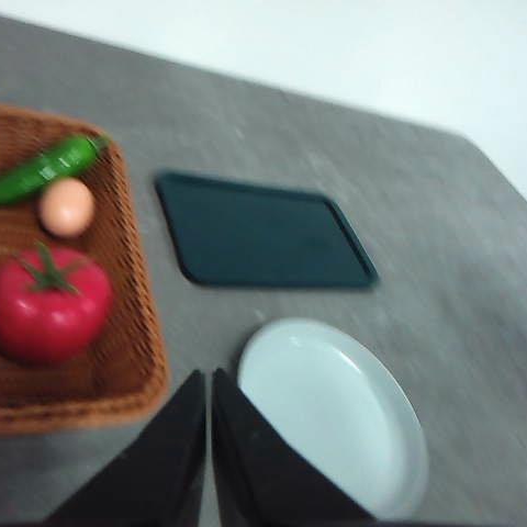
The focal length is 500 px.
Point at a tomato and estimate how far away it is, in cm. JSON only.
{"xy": [48, 302], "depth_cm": 31.6}
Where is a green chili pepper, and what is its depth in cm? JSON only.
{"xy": [73, 154], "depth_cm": 44.0}
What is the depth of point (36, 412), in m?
0.283
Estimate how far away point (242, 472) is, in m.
0.079
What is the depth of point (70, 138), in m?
0.446
